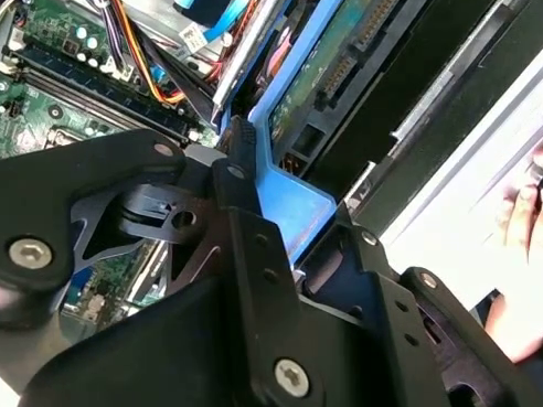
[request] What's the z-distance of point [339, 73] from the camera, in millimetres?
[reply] 130 millimetres
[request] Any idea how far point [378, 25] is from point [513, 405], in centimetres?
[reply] 9.9 centimetres
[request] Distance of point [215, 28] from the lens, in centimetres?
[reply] 28.1 centimetres
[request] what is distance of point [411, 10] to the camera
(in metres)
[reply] 0.122 metres
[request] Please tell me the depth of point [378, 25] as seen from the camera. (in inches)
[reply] 4.9 inches
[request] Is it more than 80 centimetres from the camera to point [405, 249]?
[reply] no
